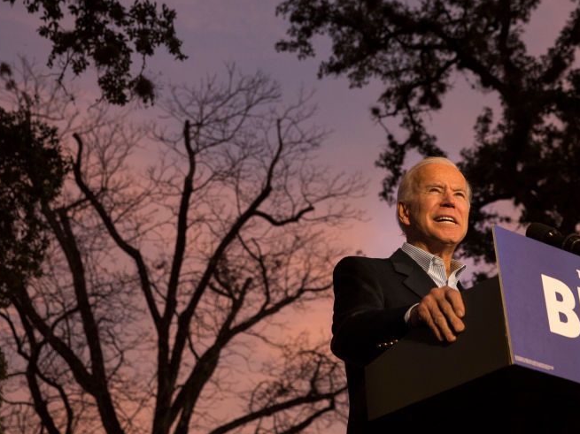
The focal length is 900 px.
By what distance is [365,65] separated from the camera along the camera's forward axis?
1756 cm

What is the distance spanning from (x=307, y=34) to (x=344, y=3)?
0.94m

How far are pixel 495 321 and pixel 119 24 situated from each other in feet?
30.5

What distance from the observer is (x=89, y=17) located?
10.3m

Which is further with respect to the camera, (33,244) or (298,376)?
(298,376)

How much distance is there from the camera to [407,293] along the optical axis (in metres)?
2.48

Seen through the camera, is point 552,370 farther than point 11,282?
No

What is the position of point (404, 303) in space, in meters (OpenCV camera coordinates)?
(0.31, 0.24, 2.45)

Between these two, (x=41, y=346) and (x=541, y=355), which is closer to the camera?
(x=541, y=355)

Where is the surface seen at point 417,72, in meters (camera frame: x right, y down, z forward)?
(2.54, -2.88, 17.74)

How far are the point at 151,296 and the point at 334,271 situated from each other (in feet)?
52.7

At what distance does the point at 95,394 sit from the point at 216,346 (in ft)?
8.33

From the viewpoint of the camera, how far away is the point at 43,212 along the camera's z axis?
59.7ft

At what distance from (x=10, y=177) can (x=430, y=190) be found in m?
8.86

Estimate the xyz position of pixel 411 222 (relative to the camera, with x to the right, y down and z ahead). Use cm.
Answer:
(36, 2, 262)

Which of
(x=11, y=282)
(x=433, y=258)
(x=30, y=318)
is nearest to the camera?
(x=433, y=258)

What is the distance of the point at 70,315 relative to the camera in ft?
58.4

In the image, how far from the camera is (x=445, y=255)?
2.61m

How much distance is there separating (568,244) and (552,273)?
0.40 metres

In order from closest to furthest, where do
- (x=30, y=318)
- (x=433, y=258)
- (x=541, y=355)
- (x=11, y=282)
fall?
(x=541, y=355), (x=433, y=258), (x=11, y=282), (x=30, y=318)

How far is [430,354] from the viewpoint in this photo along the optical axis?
1.84 meters

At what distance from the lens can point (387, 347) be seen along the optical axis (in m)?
2.14

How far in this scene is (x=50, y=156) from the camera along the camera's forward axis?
10.8 metres
